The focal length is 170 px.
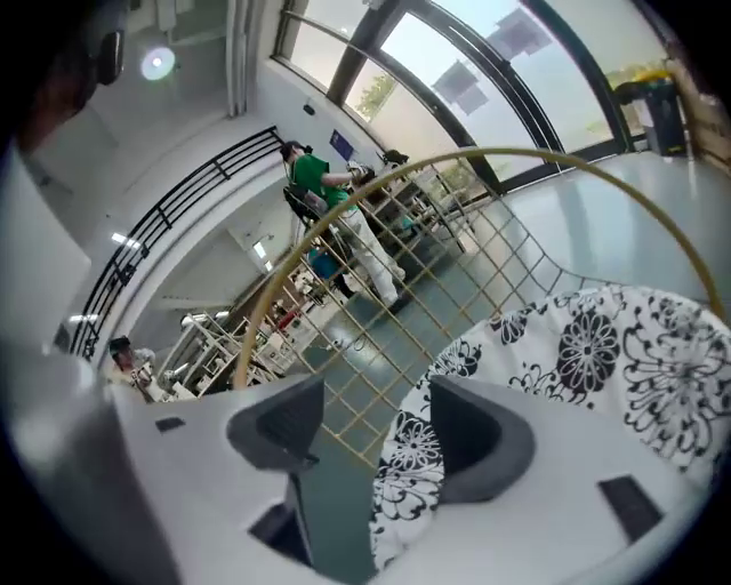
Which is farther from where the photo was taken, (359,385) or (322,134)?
(322,134)

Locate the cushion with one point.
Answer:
(594,354)

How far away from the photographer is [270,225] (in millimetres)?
3933

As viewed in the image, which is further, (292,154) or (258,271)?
(258,271)

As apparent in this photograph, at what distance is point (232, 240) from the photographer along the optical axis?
3123mm

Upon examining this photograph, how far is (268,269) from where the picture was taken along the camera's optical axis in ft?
17.675

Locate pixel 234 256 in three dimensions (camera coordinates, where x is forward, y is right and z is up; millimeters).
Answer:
(3712, -3443, 851)

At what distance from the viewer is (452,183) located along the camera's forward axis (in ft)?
6.403

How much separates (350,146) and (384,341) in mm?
2609

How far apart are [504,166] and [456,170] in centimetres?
60.0

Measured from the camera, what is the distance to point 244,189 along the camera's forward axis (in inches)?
83.77

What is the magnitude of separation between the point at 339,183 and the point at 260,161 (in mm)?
2226

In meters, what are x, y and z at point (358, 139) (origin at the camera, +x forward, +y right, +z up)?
(1.923, -0.157, 2.055)

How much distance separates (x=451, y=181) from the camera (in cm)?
193.7

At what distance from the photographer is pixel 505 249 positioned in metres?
1.101

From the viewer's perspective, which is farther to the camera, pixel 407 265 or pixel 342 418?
pixel 407 265

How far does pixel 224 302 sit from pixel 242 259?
204.6cm

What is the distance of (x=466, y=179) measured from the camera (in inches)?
70.86
